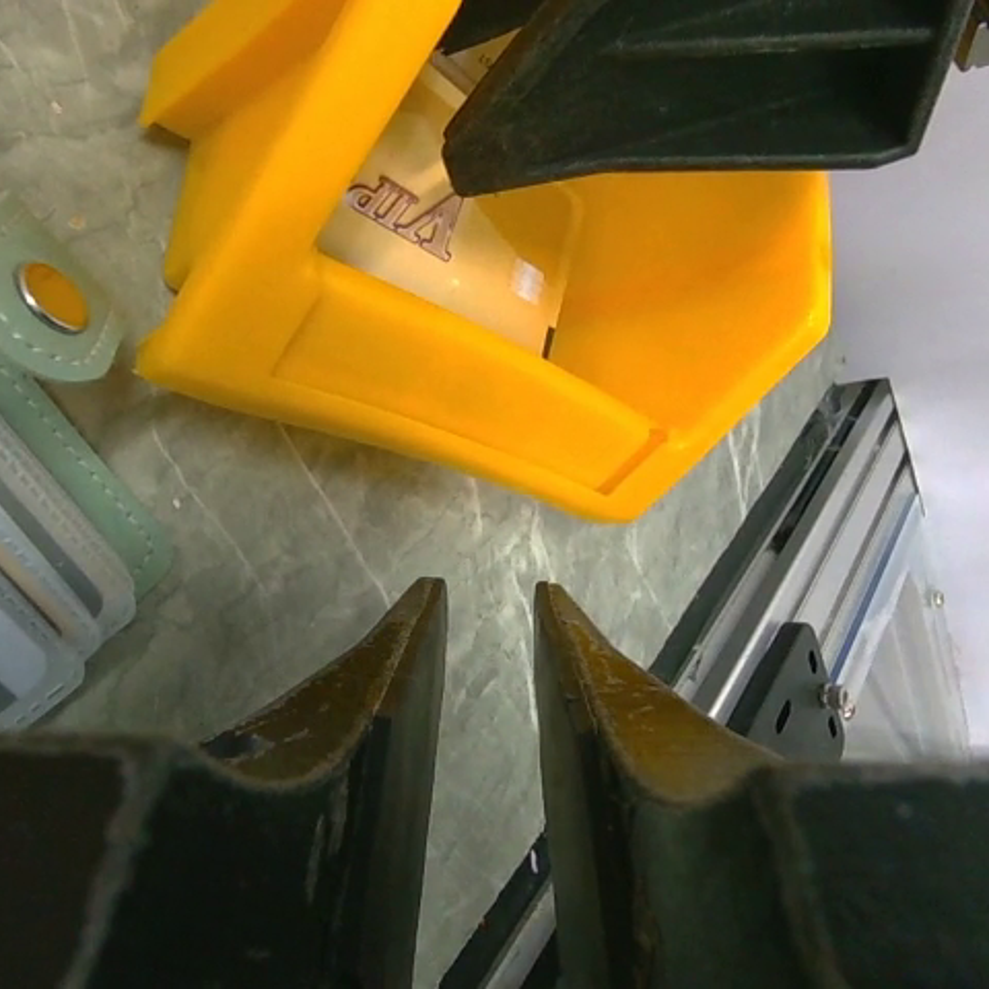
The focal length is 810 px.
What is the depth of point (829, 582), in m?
0.370
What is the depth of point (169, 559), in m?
0.141
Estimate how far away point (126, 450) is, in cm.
13.9
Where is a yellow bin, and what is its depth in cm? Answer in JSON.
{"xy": [678, 287], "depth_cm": 18.7}
